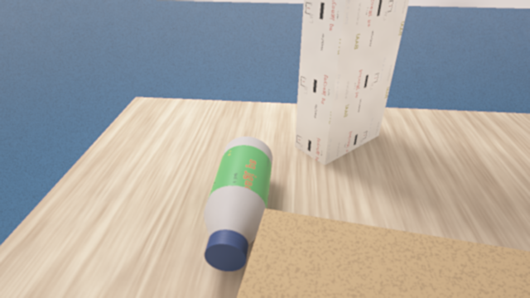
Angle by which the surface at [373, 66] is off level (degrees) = 90
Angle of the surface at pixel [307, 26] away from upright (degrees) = 0
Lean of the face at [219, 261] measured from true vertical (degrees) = 0
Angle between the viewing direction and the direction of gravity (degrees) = 56
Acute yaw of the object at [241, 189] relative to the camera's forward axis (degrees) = 5
